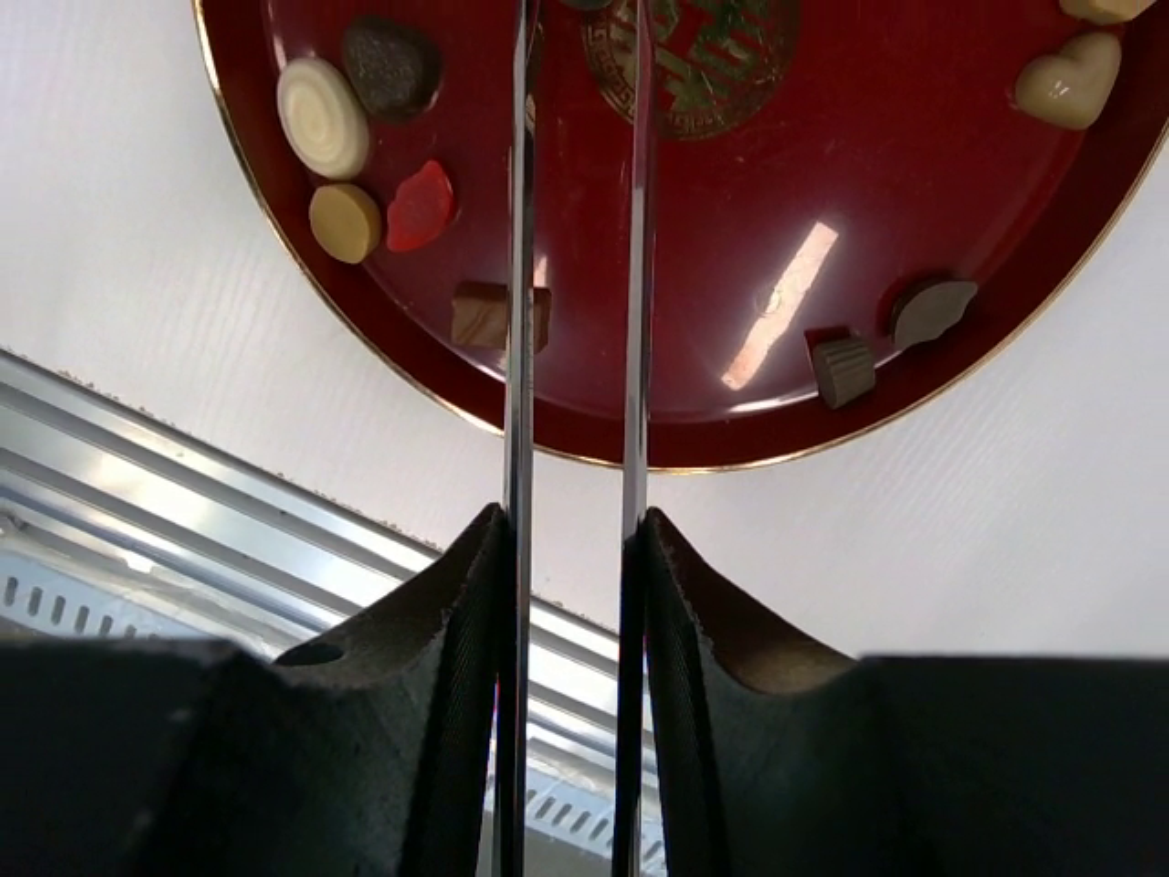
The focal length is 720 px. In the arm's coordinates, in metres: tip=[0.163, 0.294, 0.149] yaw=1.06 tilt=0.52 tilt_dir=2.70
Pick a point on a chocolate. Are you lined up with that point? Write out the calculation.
Chocolate: at (391, 59)
Where the gripper would land: (593, 361)
Offset right in the image ≈ -0.064 m
Offset up in the image ≈ 0.103 m
Image right, in the arm's axes = (cos(yaw), sin(yaw)) = (cos(1.06), sin(1.06)) = (0.489, 0.872)
Image up, in the arm's axes = (-sin(yaw), cos(yaw)) = (-0.872, 0.489)
Move = offset right · image right + offset up · image up = -0.064 · (0.489, 0.872) + 0.103 · (-0.872, 0.489) = (-0.121, -0.005) m
New position = tip + move = (0.163, 0.294) + (-0.121, -0.005) = (0.042, 0.289) m
Length of the move = √((-0.121)² + (-0.005)²) = 0.121 m
Lined up (within 0.02 m)? 0.121 ≥ 0.02, so no
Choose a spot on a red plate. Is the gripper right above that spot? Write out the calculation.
Red plate: at (850, 159)
Where the gripper would land: (593, 361)
Offset right in the image ≈ 0.088 m
Offset up in the image ≈ 0.074 m
Image right, in the arm's axes = (cos(yaw), sin(yaw)) = (cos(1.06), sin(1.06)) = (0.489, 0.872)
Image up, in the arm's axes = (-sin(yaw), cos(yaw)) = (-0.872, 0.489)
Move = offset right · image right + offset up · image up = 0.088 · (0.489, 0.872) + 0.074 · (-0.872, 0.489) = (-0.021, 0.113) m
New position = tip + move = (0.163, 0.294) + (-0.021, 0.113) = (0.142, 0.407) m
Length of the move = √((-0.021)² + 0.113²) = 0.115 m
Lined up (within 0.02 m)? 0.115 ≥ 0.02, so no
